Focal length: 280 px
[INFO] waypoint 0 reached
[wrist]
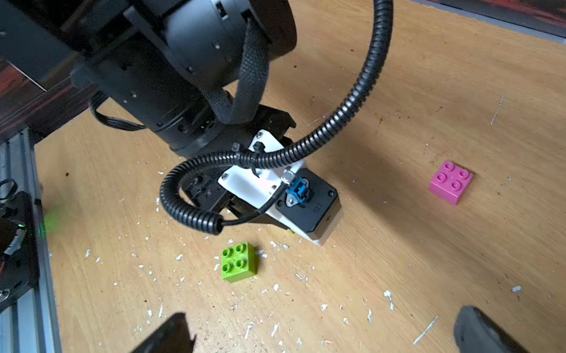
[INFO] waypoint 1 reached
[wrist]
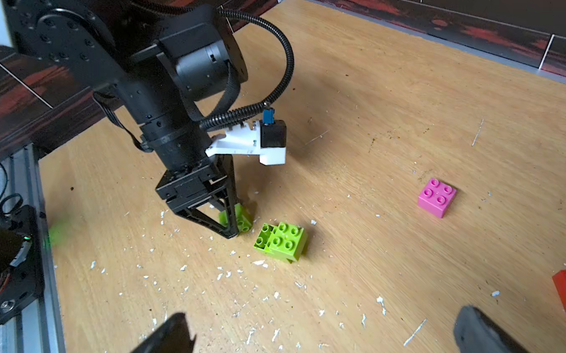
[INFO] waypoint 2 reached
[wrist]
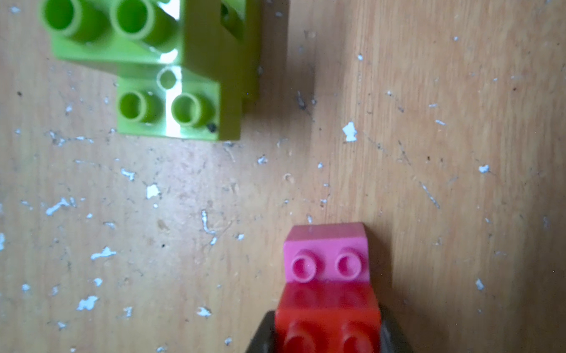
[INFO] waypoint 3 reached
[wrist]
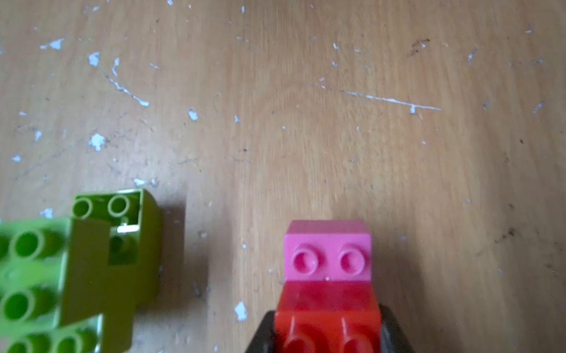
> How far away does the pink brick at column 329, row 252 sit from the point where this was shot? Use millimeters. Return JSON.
{"estimate_mm": 96}
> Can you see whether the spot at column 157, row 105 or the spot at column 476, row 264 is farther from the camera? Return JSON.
{"estimate": "spot at column 157, row 105"}
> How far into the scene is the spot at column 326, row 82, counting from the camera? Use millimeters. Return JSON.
{"estimate_mm": 167}
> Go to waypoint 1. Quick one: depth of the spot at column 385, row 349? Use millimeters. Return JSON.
{"estimate_mm": 262}
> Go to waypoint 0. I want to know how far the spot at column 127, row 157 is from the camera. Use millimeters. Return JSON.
{"estimate_mm": 514}
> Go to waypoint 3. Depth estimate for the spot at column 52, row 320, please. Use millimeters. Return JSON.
{"estimate_mm": 95}
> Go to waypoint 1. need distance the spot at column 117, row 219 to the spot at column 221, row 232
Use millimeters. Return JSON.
{"estimate_mm": 214}
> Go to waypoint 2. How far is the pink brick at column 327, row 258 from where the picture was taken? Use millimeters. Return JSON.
{"estimate_mm": 94}
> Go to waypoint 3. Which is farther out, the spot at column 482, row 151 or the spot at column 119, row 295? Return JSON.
{"estimate": "spot at column 482, row 151"}
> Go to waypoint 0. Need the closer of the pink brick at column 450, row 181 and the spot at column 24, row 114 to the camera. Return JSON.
{"estimate": "pink brick at column 450, row 181"}
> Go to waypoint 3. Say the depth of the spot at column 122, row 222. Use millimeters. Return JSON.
{"estimate_mm": 138}
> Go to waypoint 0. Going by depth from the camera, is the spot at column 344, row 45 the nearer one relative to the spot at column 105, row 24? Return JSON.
{"estimate": false}
